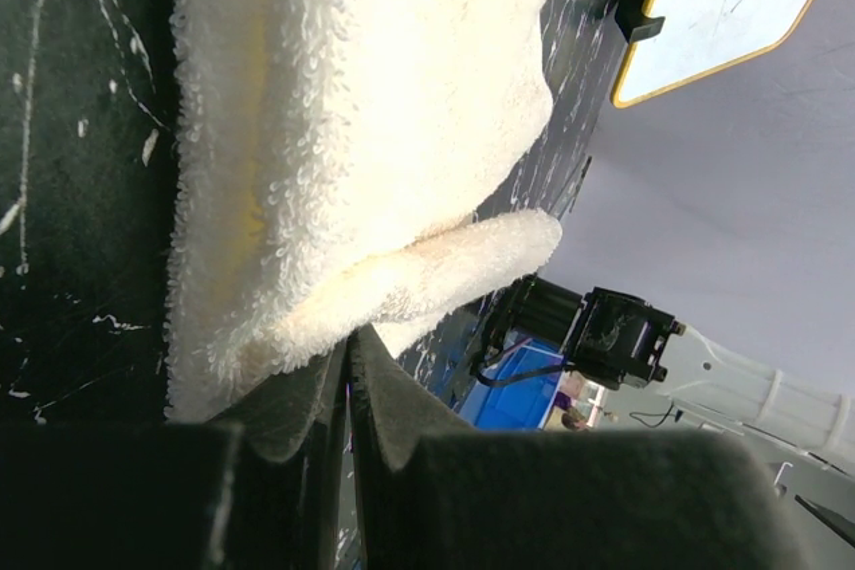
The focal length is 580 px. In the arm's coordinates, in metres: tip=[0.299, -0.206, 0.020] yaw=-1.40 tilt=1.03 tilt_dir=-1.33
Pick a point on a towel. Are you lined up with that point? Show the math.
Towel: pixel (367, 107)
Where the gripper would land, going straight down: (309, 310)
Error right in the image ≈ 0.002 m
Error up in the image ≈ 0.066 m
Image right, in the arm's axes = (cos(yaw), sin(yaw)) = (cos(-1.40), sin(-1.40)) = (0.170, -0.985)
Image up, in the arm's axes = (-sin(yaw), cos(yaw)) = (0.985, 0.170)
Move = error right * image right + error up * image up = 0.002 * (0.170, -0.985) + 0.066 * (0.985, 0.170) = (0.065, 0.009) m
Goal = tip + move = (0.299, -0.206) + (0.065, 0.009) = (0.364, -0.197) m
Distance to move = sqrt(0.065^2 + 0.009^2) = 0.066 m
Lined up (within 0.02 m)? 0.066 >= 0.02, so no
